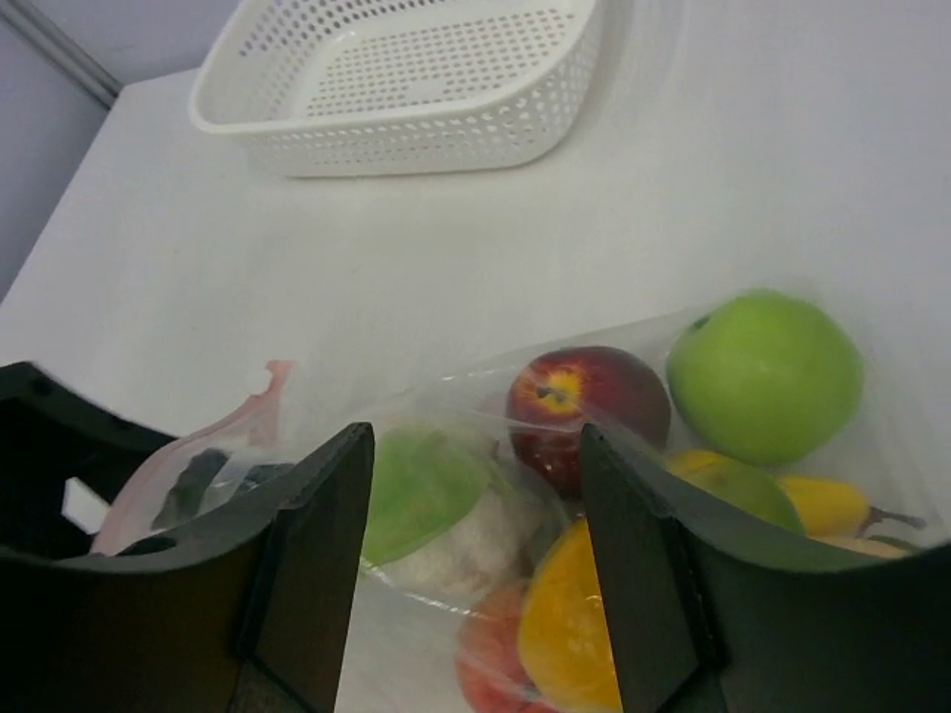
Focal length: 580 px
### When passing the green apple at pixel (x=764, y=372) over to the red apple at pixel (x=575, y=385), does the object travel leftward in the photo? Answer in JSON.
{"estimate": "yes"}

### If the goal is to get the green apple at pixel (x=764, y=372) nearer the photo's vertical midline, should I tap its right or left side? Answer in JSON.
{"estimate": "right"}

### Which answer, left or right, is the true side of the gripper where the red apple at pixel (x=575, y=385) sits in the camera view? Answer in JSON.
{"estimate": "right"}

